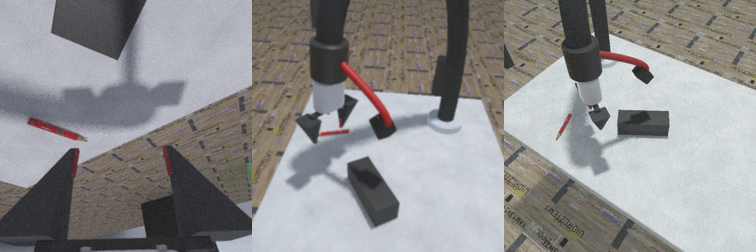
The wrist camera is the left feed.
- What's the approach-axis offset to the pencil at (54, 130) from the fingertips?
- 75 millimeters.
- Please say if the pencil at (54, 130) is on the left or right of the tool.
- Left.
